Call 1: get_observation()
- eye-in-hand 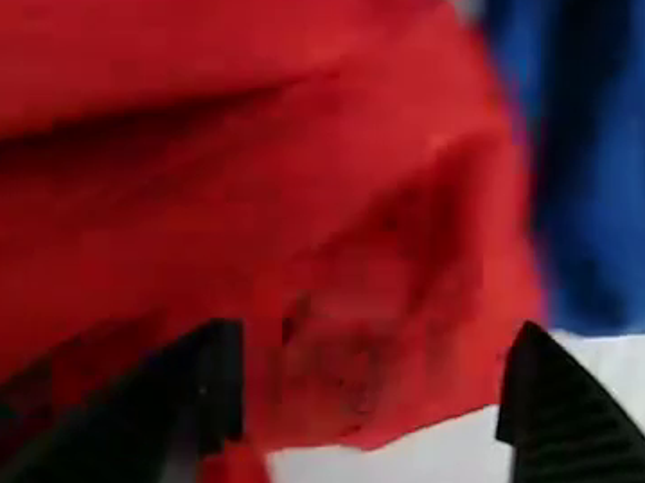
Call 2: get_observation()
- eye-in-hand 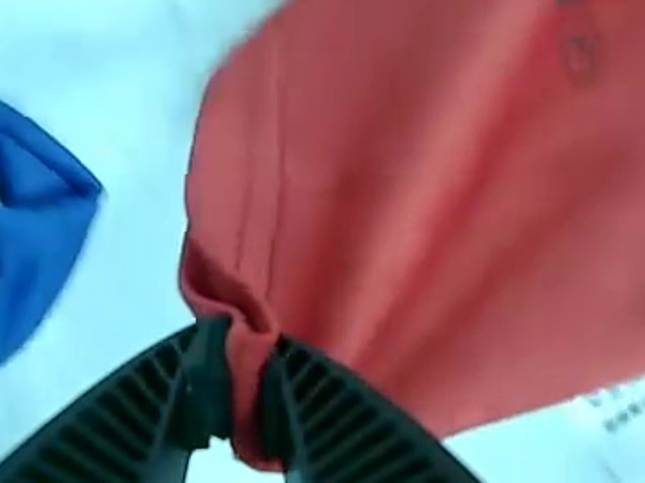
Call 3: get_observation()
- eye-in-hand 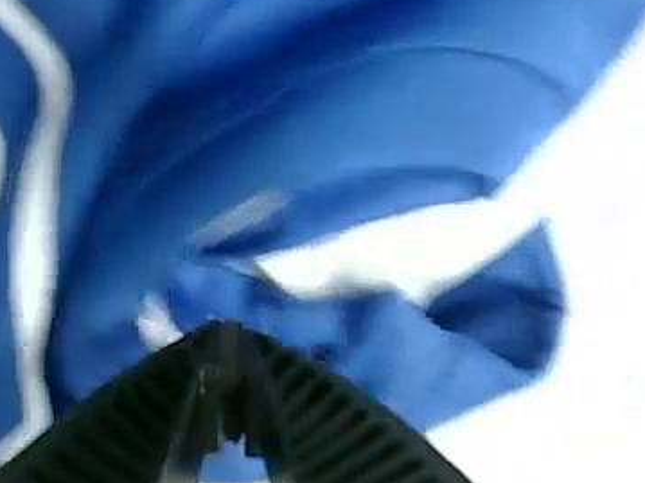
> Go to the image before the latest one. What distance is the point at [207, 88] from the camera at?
Estimated at 197 mm.
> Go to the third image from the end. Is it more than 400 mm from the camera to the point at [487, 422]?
no
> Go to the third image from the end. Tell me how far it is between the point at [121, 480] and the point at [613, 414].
It's about 64 mm.
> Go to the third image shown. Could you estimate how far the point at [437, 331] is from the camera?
Close to 146 mm.
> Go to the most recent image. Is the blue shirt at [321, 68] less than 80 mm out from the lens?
no
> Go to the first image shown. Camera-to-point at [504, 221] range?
Depth: 160 mm.
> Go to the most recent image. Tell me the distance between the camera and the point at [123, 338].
It's roughly 136 mm from the lens.
